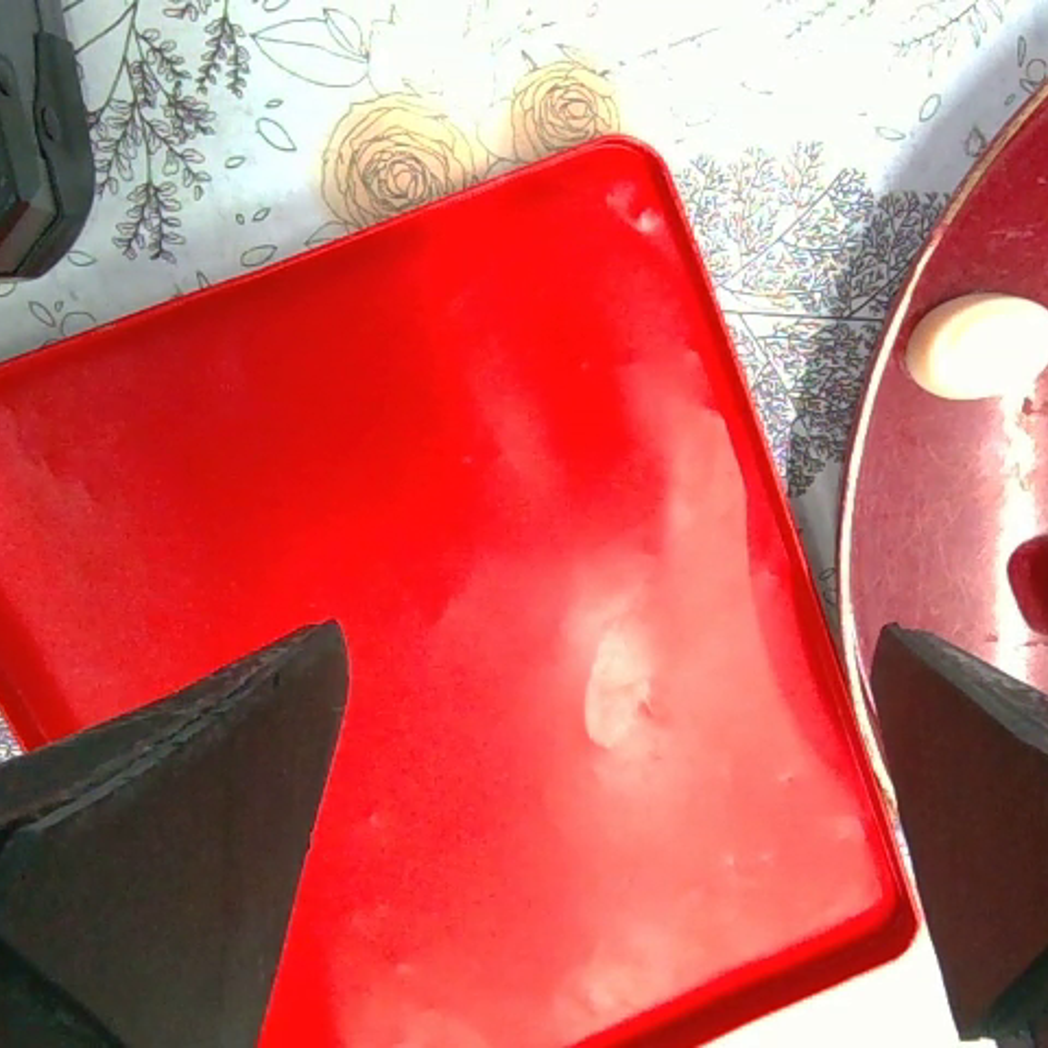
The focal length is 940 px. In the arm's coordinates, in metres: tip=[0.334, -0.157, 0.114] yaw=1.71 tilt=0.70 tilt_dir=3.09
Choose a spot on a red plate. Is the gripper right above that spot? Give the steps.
Red plate: pixel (411, 442)
Where the gripper would land: (554, 535)
Error right in the picture ≈ -0.036 m
Error up in the picture ≈ 0.025 m
Picture right, in the arm's axes = (cos(yaw), sin(yaw)) = (cos(1.71), sin(1.71)) = (-0.139, 0.990)
Picture up, in the arm's axes = (-sin(yaw), cos(yaw)) = (-0.990, -0.139)
Move = error right · picture right + error up · picture up = -0.036 · (-0.139, 0.990) + 0.025 · (-0.990, -0.139) = (-0.020, -0.039) m
New position = tip + move = (0.334, -0.157) + (-0.020, -0.039) = (0.314, -0.196) m
Length of the move = √((-0.020)² + (-0.039)²) = 0.044 m
Lined up (within 0.02 m)? 0.044 ≥ 0.02, so no
